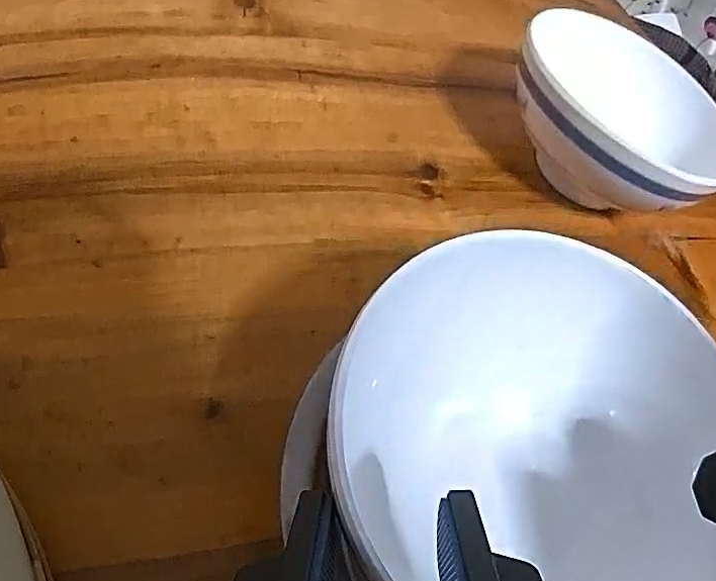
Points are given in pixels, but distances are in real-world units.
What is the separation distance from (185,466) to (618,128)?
0.836 feet

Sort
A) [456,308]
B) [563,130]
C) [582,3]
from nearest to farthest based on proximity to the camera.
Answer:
[456,308]
[563,130]
[582,3]

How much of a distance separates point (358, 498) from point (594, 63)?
0.828 ft

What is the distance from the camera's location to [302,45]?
0.290 metres

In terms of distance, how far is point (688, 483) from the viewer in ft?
0.481

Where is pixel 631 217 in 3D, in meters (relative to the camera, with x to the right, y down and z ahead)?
(0.136, -0.039, 0.289)

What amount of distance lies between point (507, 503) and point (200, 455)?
0.288ft

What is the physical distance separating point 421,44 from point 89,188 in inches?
7.68

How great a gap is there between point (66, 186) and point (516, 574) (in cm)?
19.7

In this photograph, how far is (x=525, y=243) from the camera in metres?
0.155

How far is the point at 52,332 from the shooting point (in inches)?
7.01

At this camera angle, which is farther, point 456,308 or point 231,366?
point 231,366

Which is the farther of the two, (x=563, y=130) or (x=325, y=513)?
(x=563, y=130)

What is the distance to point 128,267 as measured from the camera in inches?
7.80

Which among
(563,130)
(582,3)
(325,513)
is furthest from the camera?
(582,3)

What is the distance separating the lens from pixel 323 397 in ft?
0.471

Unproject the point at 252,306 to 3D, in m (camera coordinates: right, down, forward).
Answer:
(-0.035, 0.005, 0.203)

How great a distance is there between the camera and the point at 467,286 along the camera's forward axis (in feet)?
0.507

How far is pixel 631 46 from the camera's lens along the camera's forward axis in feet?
0.903

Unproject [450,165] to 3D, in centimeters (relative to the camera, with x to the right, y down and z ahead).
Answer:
(4.0, -5.6, 26.9)

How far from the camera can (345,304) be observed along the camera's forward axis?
213 millimetres

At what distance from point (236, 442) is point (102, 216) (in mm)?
94

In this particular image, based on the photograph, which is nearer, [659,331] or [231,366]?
[659,331]
